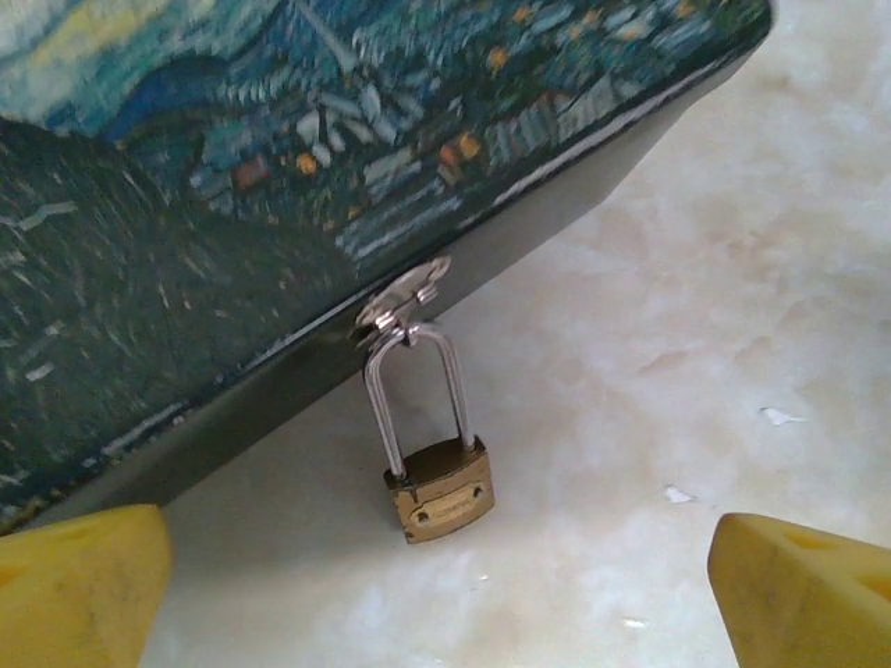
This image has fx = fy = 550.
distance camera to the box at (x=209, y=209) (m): 0.098
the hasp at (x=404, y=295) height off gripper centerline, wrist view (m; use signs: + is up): +0.032
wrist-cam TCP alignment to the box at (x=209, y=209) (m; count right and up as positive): -0.042, +0.050
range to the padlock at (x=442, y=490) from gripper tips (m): 0.060
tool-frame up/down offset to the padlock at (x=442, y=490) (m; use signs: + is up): -0.033
